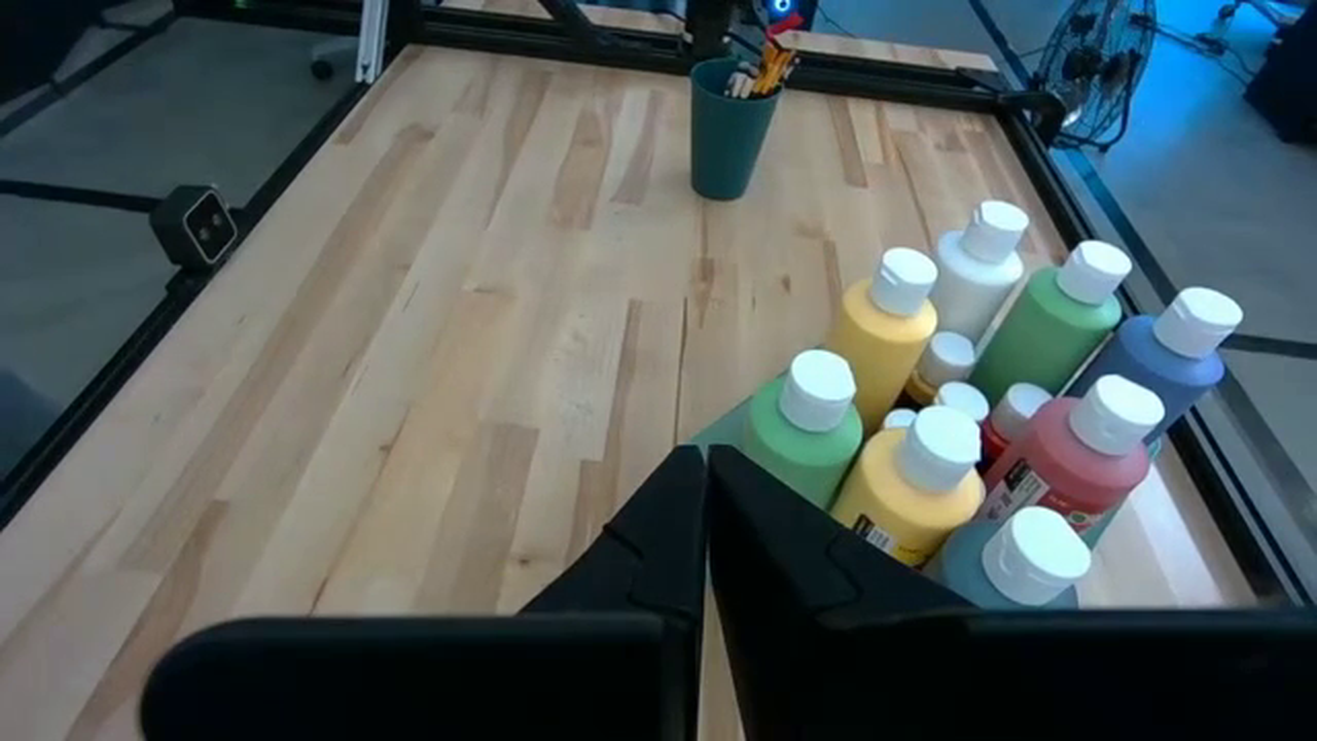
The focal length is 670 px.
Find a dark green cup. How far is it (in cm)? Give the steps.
Position in the image: (729, 120)
Opposite edges: (692, 128), (768, 128)
Apparent size = 768 - 692 = 76 px
Real size: about 6.6 cm
Depth = focal length * real size / apparent size = 670 * 6.6 / 76 = 58.2 cm
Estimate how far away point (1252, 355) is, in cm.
184.8
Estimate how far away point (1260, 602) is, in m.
0.395
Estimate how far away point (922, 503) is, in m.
0.260
